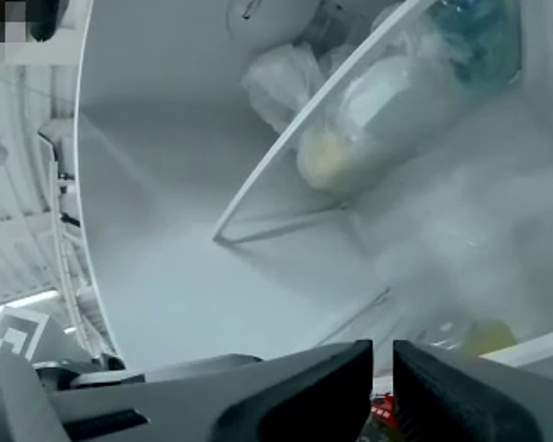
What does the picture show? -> A robot's black gripper fingers are in front of a white container with a thin divider and several clear or pale plastic-looking items inside.
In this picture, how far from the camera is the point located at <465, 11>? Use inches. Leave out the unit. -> 4.9
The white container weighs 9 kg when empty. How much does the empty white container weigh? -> 9 kg
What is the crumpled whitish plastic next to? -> The crumpled whitish plastic is next to the thin white divider.
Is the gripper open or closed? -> Almost closed, with a small gap
